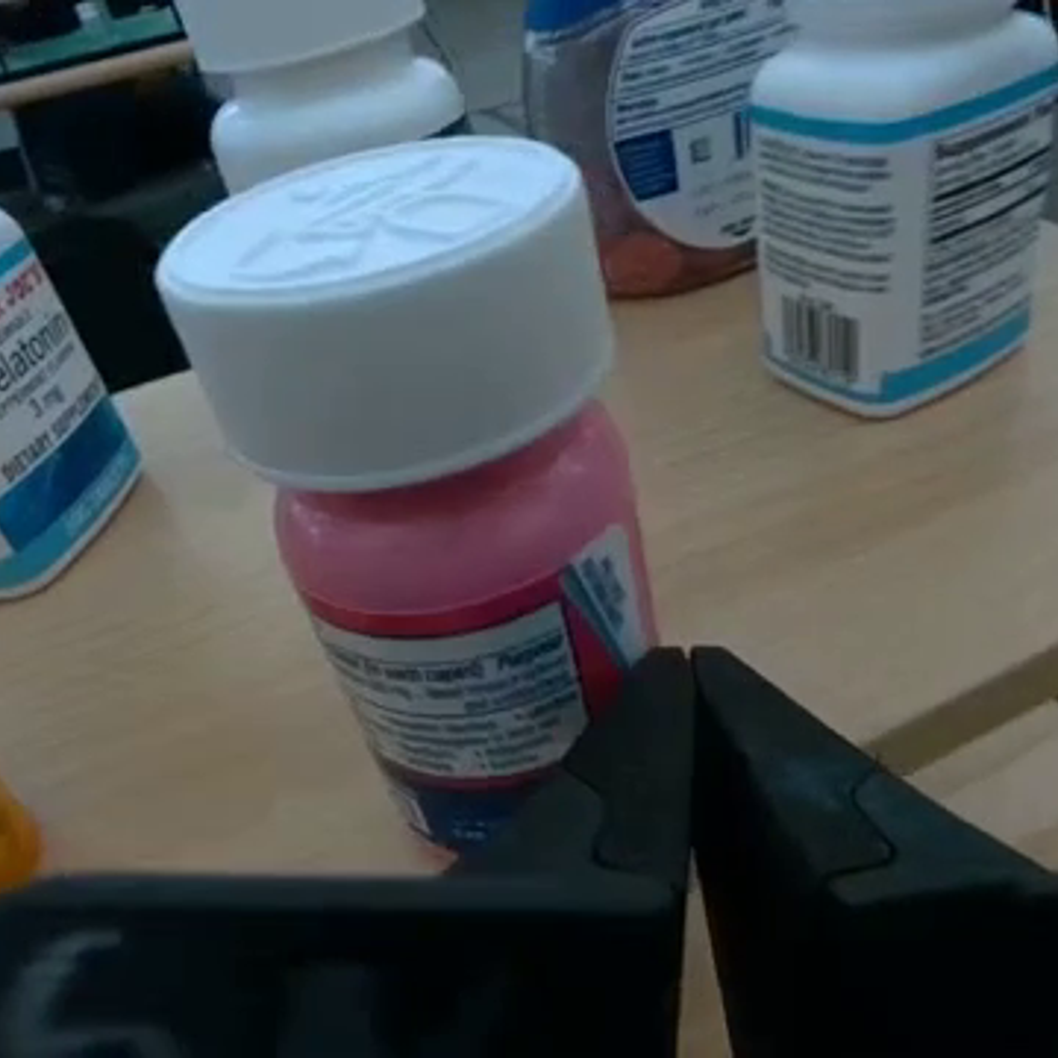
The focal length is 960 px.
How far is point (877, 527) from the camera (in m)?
0.158
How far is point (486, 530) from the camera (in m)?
0.088
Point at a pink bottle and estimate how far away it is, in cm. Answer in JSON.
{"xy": [380, 289], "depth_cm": 7.2}
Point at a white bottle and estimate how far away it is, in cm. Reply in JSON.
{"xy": [903, 98], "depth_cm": 14.7}
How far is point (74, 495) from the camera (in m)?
0.189
